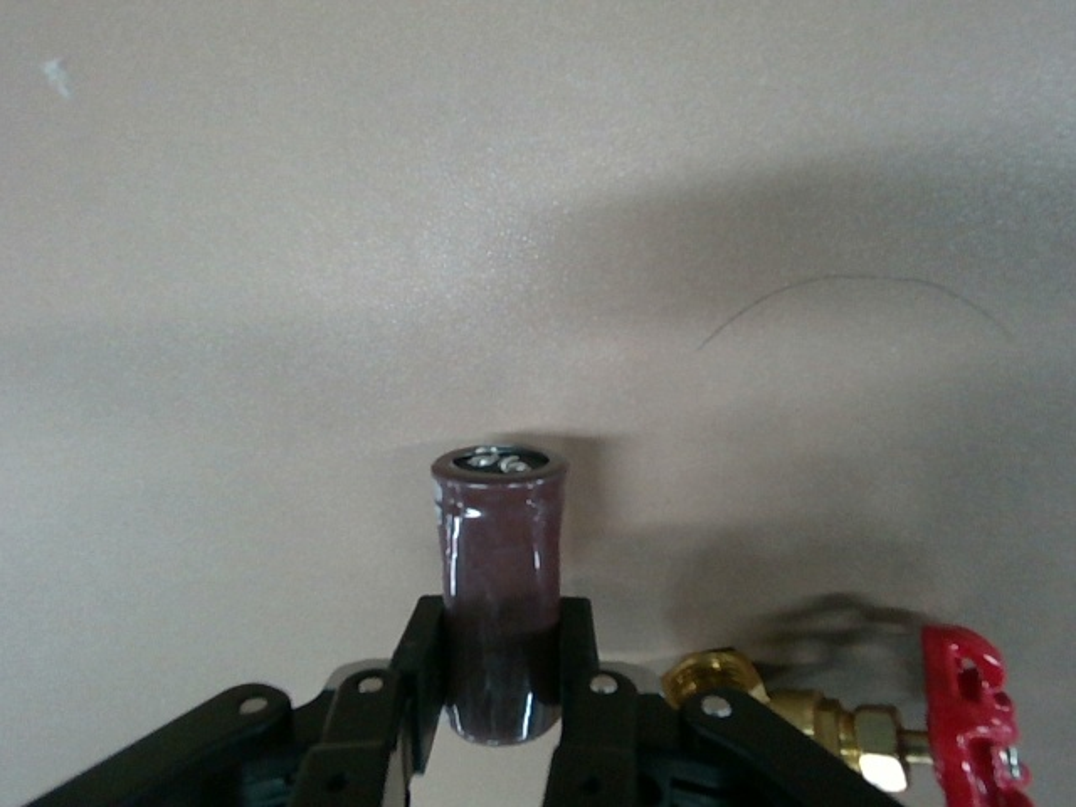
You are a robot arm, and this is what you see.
A scan reads the image's pixels row by row starting from the bottom. Which does it reach first, the red valve or the electrolytic capacitor? Return JSON. -> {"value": "the red valve"}
The red valve would fall on which page of a book spread, left or right, if the image is printed as-is? Return JSON. -> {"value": "right"}
Which piece, right or left, would the red valve land in if the picture were sliced top to bottom at a point between the red valve and the electrolytic capacitor? Return JSON. -> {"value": "right"}
To drag a selection box from the center of the electrolytic capacitor to the center of the red valve in top-origin pixel coordinates, would the y displacement be positive or negative? Return JSON. -> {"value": "positive"}
